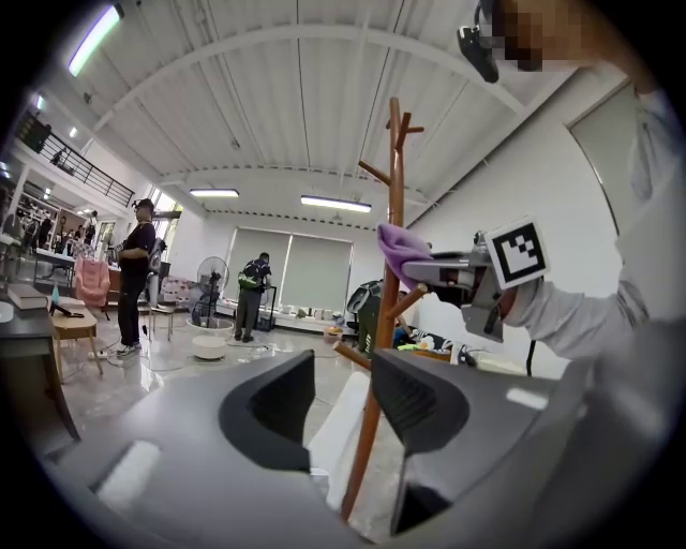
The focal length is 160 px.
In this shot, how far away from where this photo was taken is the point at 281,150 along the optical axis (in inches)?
73.18

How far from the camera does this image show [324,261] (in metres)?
4.212

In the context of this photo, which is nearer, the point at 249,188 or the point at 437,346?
the point at 437,346

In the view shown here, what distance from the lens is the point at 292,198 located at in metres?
3.152

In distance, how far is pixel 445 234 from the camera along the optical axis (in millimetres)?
2178

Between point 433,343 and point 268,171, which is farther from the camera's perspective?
point 268,171

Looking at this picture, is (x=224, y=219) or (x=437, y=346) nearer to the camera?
(x=437, y=346)

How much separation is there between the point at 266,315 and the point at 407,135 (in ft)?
13.729

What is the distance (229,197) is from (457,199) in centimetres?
453.4

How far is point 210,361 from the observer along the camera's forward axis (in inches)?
56.78

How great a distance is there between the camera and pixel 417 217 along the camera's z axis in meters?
2.872

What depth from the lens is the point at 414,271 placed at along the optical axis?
230mm

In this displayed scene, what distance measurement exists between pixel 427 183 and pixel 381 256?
2.342 meters

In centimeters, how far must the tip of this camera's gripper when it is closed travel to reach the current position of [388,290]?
19.3

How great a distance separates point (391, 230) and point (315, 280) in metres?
3.985

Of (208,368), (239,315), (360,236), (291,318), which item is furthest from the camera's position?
(360,236)

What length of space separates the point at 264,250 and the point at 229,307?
1772 mm

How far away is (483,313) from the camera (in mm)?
166

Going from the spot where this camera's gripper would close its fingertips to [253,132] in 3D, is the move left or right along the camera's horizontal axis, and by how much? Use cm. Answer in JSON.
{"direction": "left", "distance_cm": 118.9}

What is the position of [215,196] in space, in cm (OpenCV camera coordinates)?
(-309.9, -181.1, 304.7)

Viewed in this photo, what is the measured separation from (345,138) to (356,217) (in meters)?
2.061

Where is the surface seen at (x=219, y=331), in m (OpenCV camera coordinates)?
(-1.520, 0.718, 1.589)

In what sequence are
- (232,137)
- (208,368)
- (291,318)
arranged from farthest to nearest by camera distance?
(291,318) → (232,137) → (208,368)

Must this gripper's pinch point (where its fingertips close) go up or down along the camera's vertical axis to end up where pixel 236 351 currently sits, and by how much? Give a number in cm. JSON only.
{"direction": "down", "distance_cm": 109.1}

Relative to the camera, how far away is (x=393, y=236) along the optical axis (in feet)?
0.819

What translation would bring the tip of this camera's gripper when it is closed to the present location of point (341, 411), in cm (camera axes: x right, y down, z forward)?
(-1.7, 25.9, 18.7)

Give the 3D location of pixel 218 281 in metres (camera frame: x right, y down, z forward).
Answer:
(-2.855, 0.206, 3.073)
